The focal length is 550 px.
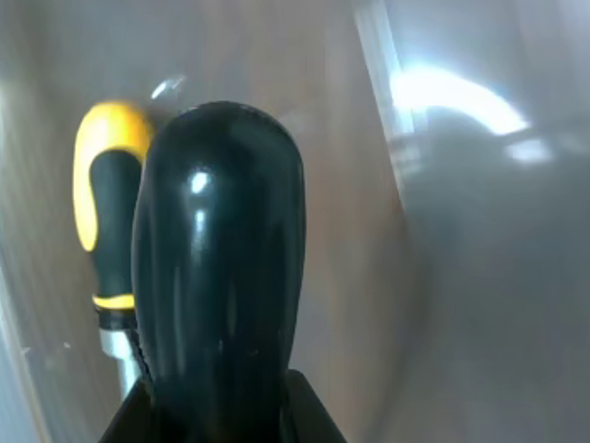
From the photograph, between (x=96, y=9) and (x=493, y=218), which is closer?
(x=96, y=9)

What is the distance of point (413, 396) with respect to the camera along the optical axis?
8.59 inches

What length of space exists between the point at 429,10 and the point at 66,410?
0.201 meters

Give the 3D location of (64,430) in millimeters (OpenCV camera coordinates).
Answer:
(-87, 79, 195)

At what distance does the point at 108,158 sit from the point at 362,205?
0.095 m

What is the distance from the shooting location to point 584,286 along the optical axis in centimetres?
23.0

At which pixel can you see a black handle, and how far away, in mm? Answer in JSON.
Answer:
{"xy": [218, 254], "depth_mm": 73}

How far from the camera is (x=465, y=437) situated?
224 millimetres

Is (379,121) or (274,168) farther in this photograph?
(379,121)

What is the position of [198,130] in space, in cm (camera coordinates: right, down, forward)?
(-1.3, -1.3, 7.4)

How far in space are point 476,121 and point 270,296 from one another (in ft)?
0.528

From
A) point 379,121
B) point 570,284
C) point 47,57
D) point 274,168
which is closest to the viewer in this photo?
point 274,168

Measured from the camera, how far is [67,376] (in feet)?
0.635

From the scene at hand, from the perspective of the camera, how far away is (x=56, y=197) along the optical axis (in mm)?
187

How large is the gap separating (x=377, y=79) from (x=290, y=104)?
3.4cm

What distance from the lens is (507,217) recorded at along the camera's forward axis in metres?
0.222

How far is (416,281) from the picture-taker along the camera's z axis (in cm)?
21.5

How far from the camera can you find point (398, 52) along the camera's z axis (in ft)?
0.677
